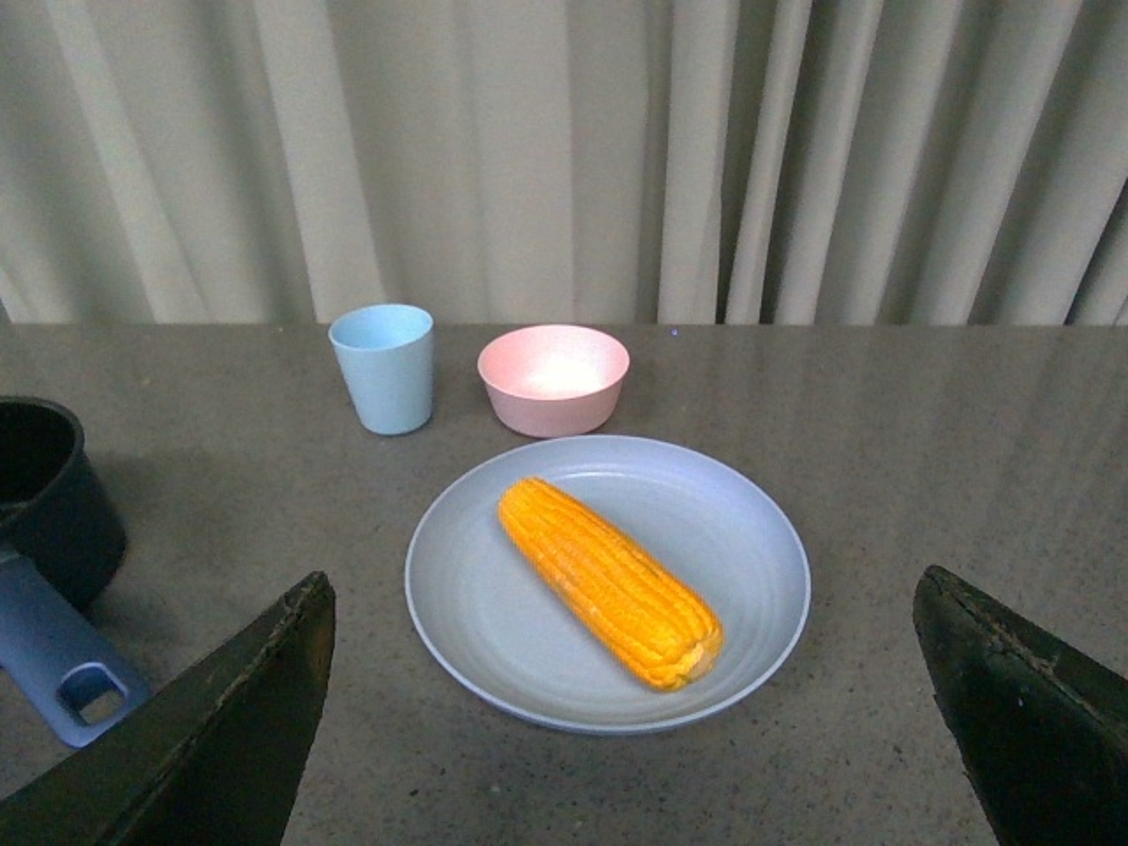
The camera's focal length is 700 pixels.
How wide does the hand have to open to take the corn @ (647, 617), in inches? 1.9 inches.
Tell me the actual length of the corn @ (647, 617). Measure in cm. 15.1 centimeters.
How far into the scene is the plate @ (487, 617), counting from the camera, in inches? 15.2 inches.
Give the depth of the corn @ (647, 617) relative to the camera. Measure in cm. 33.5 centimeters.
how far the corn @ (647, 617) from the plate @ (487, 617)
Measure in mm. 97 millimeters.
